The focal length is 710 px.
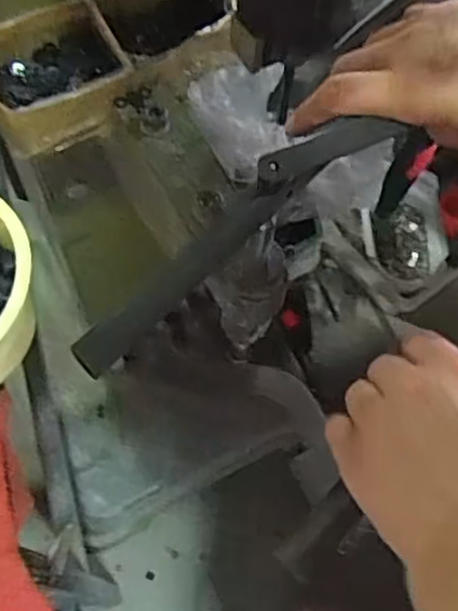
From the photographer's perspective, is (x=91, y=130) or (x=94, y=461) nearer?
(x=91, y=130)

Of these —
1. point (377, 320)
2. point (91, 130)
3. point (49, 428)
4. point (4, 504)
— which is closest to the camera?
point (4, 504)

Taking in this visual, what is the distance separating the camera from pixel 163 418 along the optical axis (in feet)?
4.428

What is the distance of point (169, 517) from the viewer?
135.9 cm

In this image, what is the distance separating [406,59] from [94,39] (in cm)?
30.2

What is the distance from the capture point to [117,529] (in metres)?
1.325

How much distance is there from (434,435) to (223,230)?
0.777ft

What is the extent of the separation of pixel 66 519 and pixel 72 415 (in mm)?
339

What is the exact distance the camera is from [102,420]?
4.332 ft

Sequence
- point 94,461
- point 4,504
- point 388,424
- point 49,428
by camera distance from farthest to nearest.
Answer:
1. point 94,461
2. point 49,428
3. point 4,504
4. point 388,424

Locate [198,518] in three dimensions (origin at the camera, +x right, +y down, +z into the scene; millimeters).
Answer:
(-59, 401, 1368)

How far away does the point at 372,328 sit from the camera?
159.0 centimetres

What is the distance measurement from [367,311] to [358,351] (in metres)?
0.096

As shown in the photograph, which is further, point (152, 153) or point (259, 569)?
point (259, 569)

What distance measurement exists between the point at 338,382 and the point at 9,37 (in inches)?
44.84

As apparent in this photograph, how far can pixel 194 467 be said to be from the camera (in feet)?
4.452

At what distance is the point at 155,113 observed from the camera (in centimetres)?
51.4

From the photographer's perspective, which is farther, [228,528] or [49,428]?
[228,528]

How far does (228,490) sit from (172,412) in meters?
0.188

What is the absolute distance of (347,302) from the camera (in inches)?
62.40

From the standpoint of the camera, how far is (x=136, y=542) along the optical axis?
1.327m

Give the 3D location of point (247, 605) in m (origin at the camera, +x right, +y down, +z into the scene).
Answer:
(0.034, 0.555, 1.358)

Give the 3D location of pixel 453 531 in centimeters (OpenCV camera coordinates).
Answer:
(8.6, 8.7, 28.2)
